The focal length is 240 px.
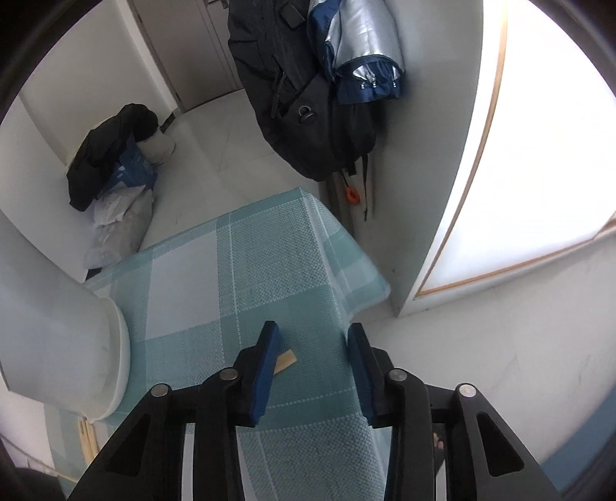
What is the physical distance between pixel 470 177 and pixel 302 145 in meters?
0.206

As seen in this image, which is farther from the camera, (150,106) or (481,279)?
(150,106)

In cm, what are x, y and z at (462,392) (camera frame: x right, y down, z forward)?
(5.0, 4.3, 6.1)

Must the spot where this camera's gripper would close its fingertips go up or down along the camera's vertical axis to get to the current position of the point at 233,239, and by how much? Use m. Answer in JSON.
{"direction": "up", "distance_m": 0.056}

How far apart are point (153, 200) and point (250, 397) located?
46.49 inches

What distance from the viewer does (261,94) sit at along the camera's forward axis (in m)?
0.240

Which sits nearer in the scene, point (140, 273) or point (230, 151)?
point (140, 273)

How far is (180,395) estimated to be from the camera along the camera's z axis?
0.067 m

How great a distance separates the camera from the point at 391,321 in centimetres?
52.3

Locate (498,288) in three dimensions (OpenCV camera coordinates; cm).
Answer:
(49.6, 5.7, 50.1)

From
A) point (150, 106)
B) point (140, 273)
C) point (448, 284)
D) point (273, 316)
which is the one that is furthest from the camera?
point (150, 106)

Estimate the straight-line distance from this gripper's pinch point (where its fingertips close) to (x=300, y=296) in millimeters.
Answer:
23

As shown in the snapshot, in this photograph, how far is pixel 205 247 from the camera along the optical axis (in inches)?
6.54

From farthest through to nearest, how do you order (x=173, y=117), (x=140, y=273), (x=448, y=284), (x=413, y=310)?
(x=173, y=117) > (x=413, y=310) > (x=448, y=284) > (x=140, y=273)

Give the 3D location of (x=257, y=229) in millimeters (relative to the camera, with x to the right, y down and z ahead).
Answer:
(-40, -27, 163)

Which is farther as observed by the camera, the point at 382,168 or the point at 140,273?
the point at 382,168

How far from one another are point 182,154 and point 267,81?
128.0 centimetres

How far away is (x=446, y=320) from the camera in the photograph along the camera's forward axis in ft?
1.638

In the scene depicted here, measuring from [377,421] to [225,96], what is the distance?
2420 mm

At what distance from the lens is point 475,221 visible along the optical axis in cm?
22.1

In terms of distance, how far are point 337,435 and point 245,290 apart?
0.321 ft

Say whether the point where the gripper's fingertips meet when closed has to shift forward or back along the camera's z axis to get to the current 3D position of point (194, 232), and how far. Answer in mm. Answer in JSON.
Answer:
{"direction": "forward", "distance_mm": 48}

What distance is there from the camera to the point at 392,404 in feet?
0.217

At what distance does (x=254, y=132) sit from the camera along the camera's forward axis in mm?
1084

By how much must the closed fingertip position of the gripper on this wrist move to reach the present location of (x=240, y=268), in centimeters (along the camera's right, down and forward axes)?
(-5.0, -3.6, 2.1)

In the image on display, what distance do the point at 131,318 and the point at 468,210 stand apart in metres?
0.328

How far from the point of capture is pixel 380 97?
0.181 metres
